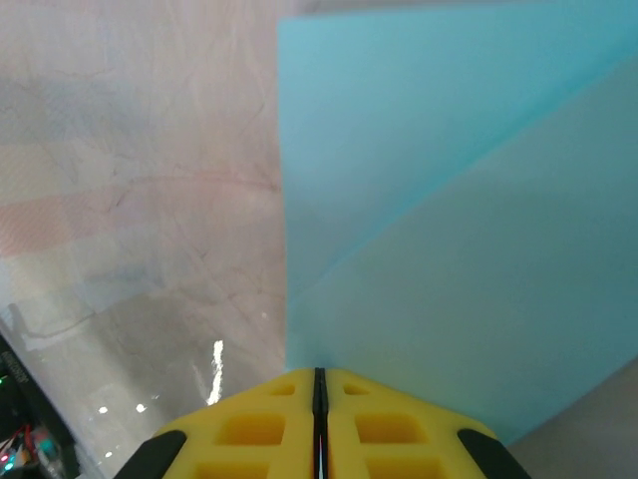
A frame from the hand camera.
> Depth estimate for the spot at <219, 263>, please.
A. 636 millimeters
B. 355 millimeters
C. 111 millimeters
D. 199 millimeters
C
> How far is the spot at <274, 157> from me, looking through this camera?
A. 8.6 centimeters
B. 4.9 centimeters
A
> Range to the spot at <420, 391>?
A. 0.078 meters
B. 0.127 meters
A
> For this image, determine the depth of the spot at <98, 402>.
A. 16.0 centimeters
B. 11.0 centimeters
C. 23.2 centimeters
C
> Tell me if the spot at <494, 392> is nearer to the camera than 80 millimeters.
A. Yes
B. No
A
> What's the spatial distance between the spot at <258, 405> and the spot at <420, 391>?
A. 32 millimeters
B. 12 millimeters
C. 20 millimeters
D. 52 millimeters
A
